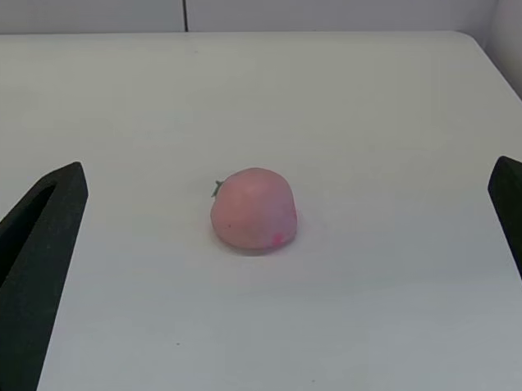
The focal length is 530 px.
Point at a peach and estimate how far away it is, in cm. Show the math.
Position in the image: (254, 209)
Edge pixels: (211, 209), (295, 209)
Size in the image = 295 − 211 = 84 px
Actual size ≈ 5.7 cm
Depth = focal length × actual size ÷ size in the image = 530 × 5.7 ÷ 84 = 36.0 cm
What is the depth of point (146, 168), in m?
0.44
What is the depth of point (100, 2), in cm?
65.8
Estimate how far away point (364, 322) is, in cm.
31.5
